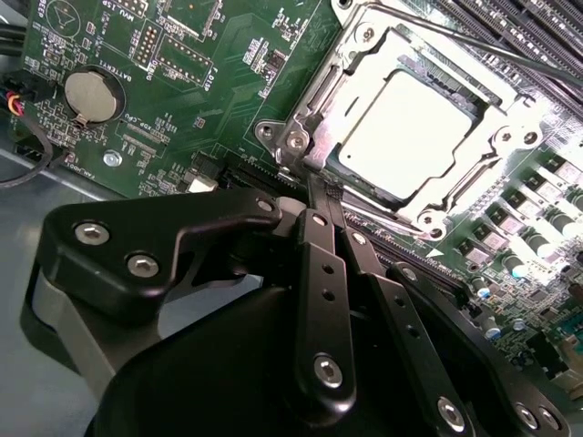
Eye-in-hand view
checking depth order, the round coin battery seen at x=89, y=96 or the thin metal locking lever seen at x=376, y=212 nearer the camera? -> the round coin battery
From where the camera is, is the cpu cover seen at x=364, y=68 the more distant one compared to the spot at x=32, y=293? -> yes
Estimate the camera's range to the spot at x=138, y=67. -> about 13.9 cm
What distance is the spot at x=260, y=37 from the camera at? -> about 13.3 cm
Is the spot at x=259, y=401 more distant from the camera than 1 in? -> yes
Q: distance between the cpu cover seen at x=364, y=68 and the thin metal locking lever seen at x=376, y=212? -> about 6.5 cm
